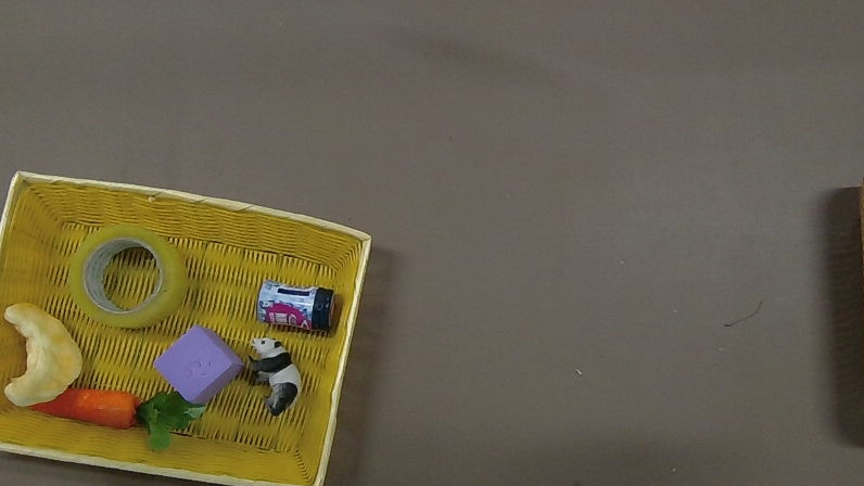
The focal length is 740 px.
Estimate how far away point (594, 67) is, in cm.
92.0
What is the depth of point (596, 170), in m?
0.900
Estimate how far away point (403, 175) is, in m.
0.896
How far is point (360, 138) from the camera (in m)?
0.907
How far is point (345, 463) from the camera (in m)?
0.850
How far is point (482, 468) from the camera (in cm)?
85.6
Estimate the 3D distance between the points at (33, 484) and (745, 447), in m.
0.806
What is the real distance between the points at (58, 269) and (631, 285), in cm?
66.9
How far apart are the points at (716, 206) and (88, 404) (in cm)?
75.5
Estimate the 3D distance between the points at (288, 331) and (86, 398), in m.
0.228
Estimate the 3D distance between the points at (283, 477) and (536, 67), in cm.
56.5
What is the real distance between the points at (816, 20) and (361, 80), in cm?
57.3
